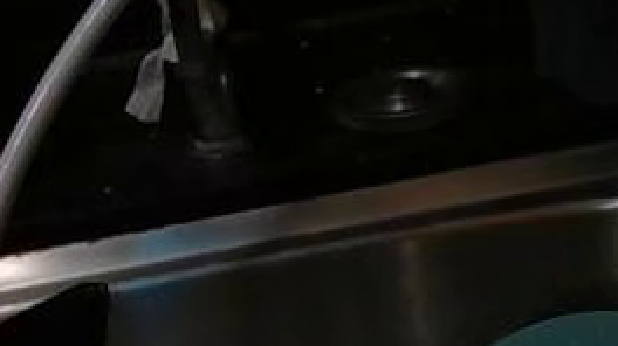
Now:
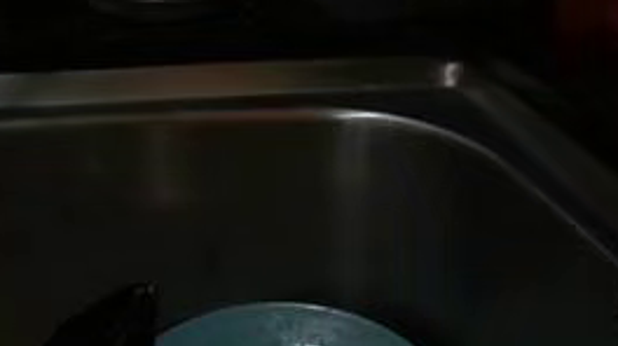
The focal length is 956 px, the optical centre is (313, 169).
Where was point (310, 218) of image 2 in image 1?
[586, 313]
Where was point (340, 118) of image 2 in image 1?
[604, 208]
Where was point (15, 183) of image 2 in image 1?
[289, 312]
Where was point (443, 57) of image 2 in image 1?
out of view
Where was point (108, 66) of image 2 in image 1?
[364, 185]
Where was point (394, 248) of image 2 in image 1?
out of view
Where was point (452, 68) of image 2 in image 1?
out of view
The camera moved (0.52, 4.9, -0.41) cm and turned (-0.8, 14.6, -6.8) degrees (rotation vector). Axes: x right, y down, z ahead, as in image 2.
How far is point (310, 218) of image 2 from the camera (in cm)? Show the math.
Match in image 1: (586, 313)
Lens distortion: small
With the camera's turn undone = (586, 313) rotated by (0.8, -14.6, 6.8) degrees = (318, 310)
Disparity in y = 310 − 218 = 92 px
Pixels from centre = 310 − 169 = 141 px
Depth = (focal length × move down − pixels from centre × move ahead) / disparity = (956 × 4.9 − 141 × (-0.41)) / 92 = (4684.4 − (-57.81)) / 92 = 4742.21 / 92 = 51.5 cm
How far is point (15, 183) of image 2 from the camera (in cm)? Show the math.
Match in image 1: (289, 312)
Lens distortion: small
With the camera's turn undone = (289, 312) rotated by (0.8, -14.6, 6.8) degrees = (22, 285)
Disparity in y = 285 − 183 = 102 px
Pixels from centre = 285 − 169 = 116 px
Depth = (focal length × move down − pixels from centre × move ahead) / disparity = (956 × 4.9 − 116 × (-0.41)) / 102 = (4684.4 − (-47.56)) / 102 = 4731.96 / 102 = 46.4 cm
